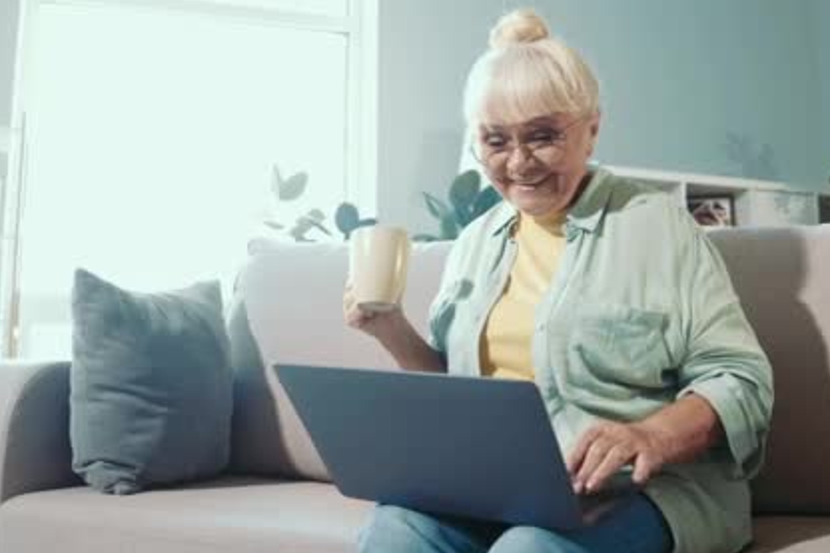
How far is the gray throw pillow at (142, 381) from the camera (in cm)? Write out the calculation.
Edge pixels: (111, 281), (112, 494)
Physical size ≈ 34.8 cm
Apparent size = √((112 − 111)² + (494 − 281)²) = 213 px
Focal length ≈ 980 px
Depth = focal length × physical size / apparent size = 980 × 34.8 / 213 = 160.1 cm
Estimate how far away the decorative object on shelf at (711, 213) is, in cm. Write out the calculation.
Edge pixels: (689, 210), (733, 210)
Physical size ≈ 17.6 cm
Apparent size = 733 − 689 = 44 px
Depth = focal length × physical size / apparent size = 980 × 17.6 / 44 = 392.0 cm
